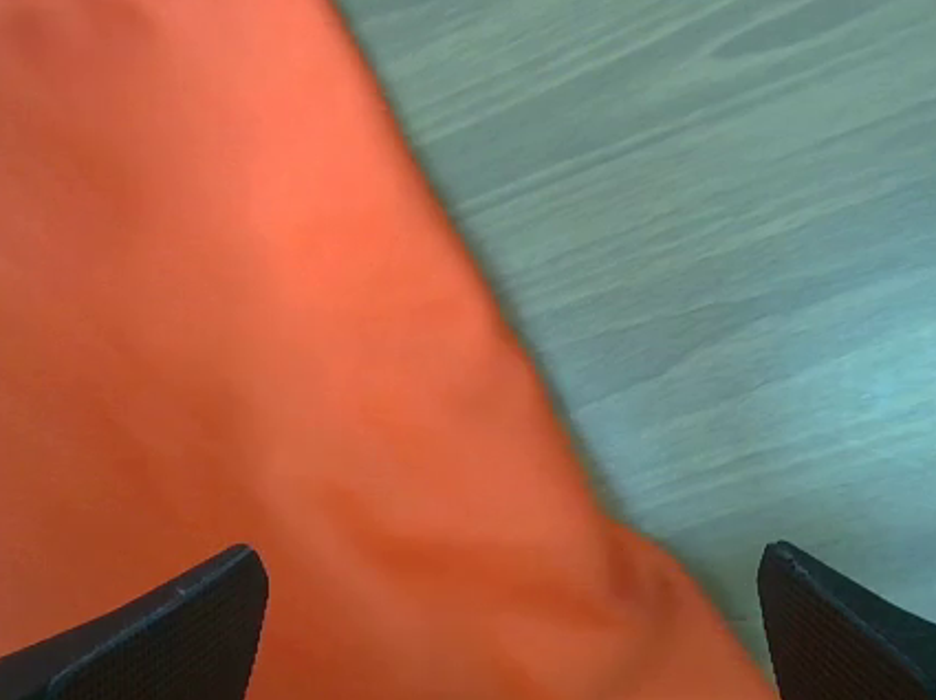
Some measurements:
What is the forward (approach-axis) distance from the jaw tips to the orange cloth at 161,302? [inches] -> 5.6 inches.
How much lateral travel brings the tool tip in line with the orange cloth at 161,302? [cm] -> Left: 11.9 centimetres.
